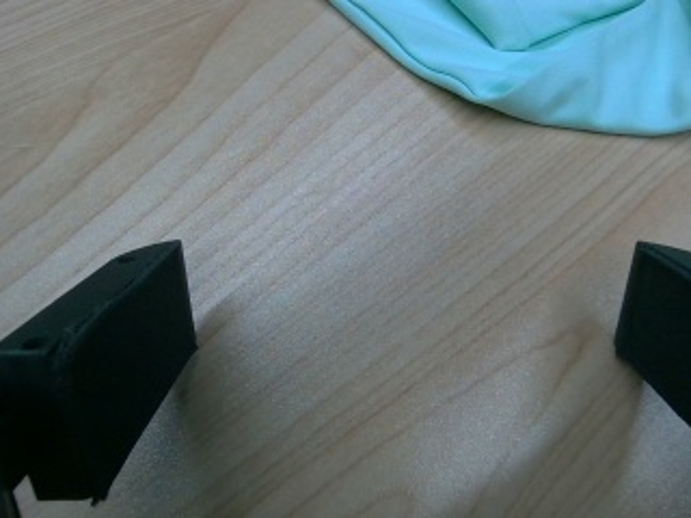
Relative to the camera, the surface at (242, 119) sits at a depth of 5 inches.
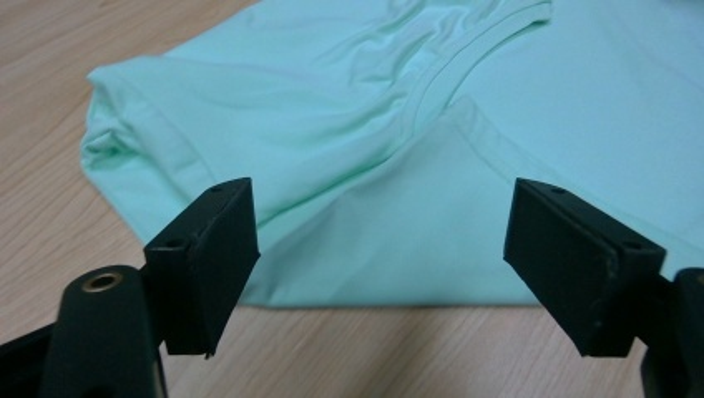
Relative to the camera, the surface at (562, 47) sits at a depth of 8 inches.
